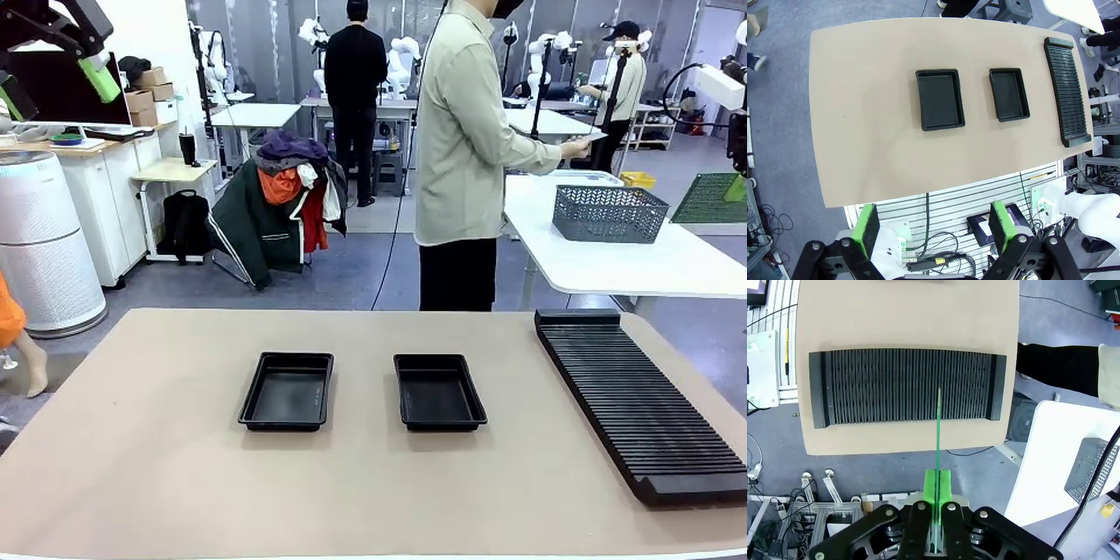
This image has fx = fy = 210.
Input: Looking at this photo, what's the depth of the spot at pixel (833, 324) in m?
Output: The spot at pixel (833, 324) appears at a camera distance of 0.42 metres.
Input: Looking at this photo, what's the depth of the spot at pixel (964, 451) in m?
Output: The spot at pixel (964, 451) appears at a camera distance of 1.71 metres.
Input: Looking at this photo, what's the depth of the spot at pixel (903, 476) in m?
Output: The spot at pixel (903, 476) appears at a camera distance of 1.64 metres.
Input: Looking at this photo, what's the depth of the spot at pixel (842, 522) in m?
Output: The spot at pixel (842, 522) appears at a camera distance of 1.37 metres.
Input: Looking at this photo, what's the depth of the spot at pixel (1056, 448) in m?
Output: The spot at pixel (1056, 448) appears at a camera distance of 0.74 metres.
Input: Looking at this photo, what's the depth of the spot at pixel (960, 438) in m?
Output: The spot at pixel (960, 438) appears at a camera distance of 0.60 metres.
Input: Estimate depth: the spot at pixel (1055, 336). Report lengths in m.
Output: The image puts the spot at pixel (1055, 336) at a depth of 1.53 metres.
